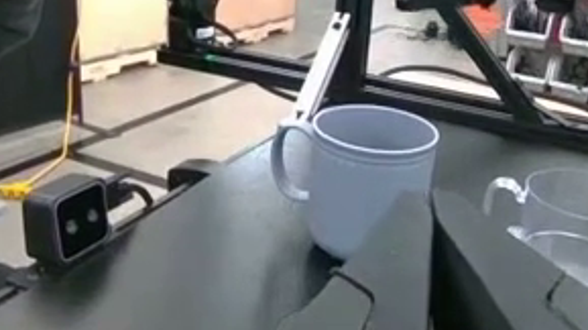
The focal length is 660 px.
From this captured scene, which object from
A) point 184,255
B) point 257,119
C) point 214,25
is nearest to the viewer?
point 184,255

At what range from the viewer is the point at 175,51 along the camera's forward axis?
35.65 inches

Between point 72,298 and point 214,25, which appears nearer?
point 72,298

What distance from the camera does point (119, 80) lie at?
3516mm

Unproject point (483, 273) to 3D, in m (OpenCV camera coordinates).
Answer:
(0.021, 0.012, 0.073)

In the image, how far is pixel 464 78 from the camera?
0.84 metres

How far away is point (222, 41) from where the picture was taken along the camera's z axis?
899 millimetres

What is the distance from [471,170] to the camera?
0.61m

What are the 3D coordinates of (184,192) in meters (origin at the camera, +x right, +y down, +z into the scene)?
(-0.086, 0.021, 0.550)

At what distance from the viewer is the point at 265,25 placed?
12.360 ft

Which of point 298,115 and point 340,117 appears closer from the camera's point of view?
point 340,117

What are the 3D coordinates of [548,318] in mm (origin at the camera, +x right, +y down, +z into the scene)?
(24, 15, 63)

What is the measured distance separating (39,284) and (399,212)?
37.9cm

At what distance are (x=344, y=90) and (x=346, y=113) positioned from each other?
0.32 m

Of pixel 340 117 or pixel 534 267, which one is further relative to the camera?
pixel 340 117

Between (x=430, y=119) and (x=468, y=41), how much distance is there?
0.10 meters

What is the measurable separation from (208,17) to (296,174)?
0.39 m

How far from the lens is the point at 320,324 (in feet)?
0.21

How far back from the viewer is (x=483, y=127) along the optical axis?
0.72m

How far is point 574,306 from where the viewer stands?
0.06 meters

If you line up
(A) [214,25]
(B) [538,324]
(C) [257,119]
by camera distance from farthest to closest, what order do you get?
(C) [257,119], (A) [214,25], (B) [538,324]

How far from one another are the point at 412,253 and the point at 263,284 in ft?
1.19

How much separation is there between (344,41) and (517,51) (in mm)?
1549
